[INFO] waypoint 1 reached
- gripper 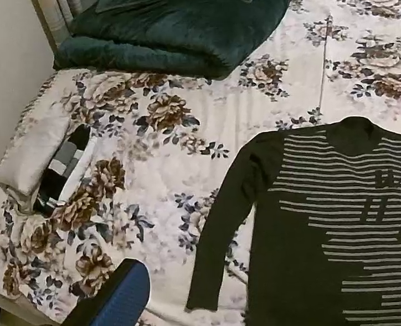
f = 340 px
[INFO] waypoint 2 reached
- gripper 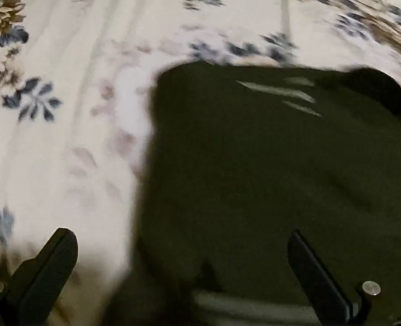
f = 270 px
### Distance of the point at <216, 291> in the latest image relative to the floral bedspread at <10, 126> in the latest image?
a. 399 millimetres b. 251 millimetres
b.

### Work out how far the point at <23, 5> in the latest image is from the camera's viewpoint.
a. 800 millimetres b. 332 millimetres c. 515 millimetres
b.

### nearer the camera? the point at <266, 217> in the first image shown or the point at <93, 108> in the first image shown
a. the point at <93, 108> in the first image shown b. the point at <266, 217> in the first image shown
b.

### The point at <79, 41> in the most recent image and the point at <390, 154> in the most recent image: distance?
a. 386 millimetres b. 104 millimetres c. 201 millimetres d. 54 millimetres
a.

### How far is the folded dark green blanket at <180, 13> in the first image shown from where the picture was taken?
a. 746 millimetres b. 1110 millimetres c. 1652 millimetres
b.

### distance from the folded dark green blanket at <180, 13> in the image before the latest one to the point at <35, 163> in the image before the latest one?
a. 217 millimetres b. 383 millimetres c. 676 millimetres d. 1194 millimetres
c.

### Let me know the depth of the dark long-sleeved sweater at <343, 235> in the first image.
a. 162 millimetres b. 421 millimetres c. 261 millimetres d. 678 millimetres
d.

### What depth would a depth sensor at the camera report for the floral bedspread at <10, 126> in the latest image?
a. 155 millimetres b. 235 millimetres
b.

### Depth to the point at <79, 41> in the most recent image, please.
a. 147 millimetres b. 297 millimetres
b.

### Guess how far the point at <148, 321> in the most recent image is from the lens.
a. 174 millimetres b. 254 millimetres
a.

